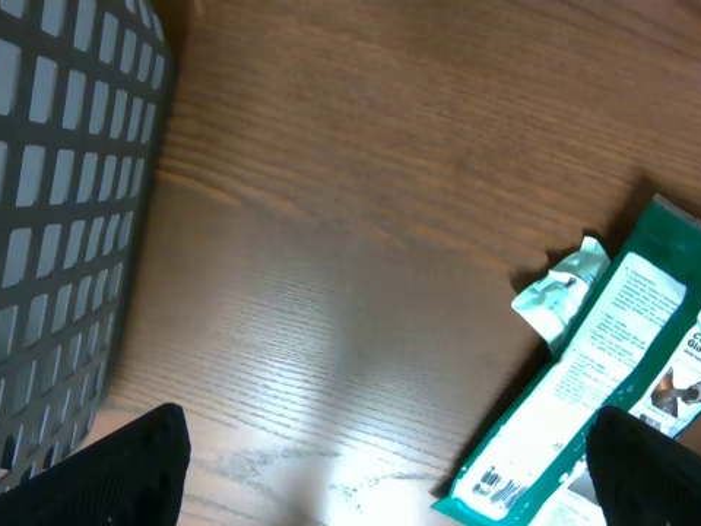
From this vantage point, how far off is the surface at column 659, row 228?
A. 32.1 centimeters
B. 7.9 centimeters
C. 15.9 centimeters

A

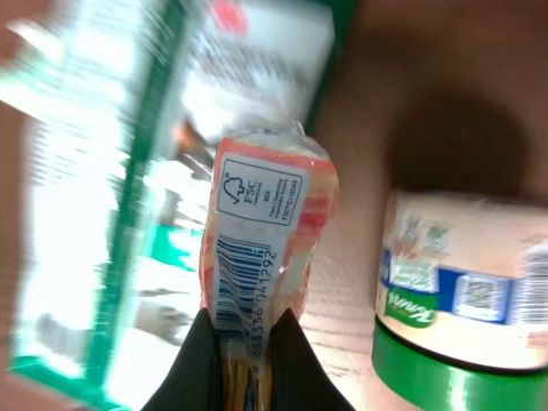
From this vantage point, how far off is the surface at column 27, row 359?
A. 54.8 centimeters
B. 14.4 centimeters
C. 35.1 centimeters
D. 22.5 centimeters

D

